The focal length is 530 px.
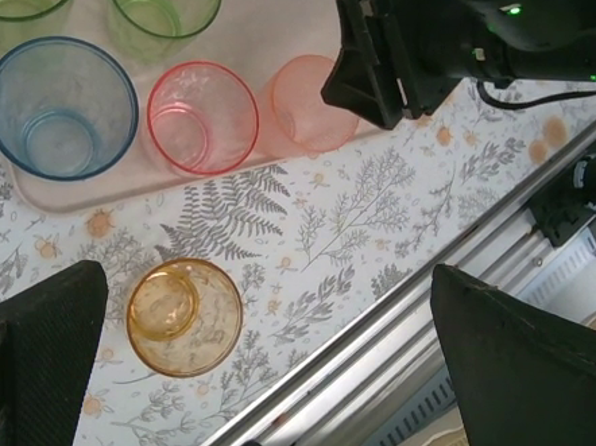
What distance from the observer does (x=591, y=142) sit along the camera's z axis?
2.252 ft

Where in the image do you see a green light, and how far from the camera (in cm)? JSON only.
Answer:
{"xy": [513, 11], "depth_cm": 21.4}

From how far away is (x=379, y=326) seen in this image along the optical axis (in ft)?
1.79

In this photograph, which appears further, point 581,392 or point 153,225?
point 153,225

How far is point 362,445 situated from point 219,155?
316 mm

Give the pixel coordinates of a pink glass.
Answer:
(202, 116)

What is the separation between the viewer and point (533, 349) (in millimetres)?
95

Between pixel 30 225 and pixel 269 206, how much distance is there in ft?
0.68

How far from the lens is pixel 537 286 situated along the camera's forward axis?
641 millimetres

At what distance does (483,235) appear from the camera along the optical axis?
610mm

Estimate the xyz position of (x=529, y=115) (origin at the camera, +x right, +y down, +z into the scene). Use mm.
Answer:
(277, -130, 649)

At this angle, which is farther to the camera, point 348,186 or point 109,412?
point 348,186

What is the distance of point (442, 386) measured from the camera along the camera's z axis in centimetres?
57.6

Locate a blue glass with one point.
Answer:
[60,104]

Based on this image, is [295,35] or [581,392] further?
[295,35]

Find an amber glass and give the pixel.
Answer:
(184, 317)

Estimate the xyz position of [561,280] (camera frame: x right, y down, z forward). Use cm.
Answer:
(31.7, 7.0, 66.0)

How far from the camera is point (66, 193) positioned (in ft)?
1.36

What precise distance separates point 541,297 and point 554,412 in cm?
60.7

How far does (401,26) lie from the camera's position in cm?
30.5

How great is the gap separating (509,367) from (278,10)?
46.6 centimetres
